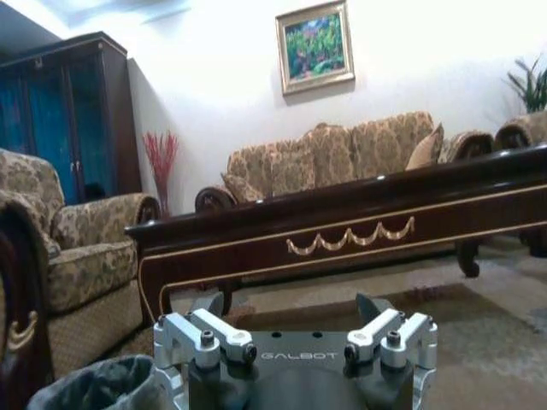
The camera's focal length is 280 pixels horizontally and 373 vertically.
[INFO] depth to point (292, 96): 305cm.
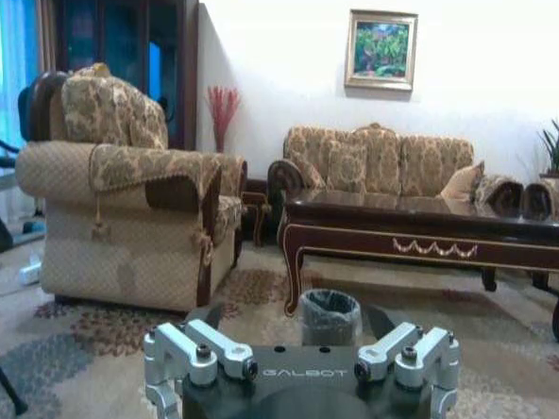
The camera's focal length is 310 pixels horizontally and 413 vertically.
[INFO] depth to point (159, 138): 219cm.
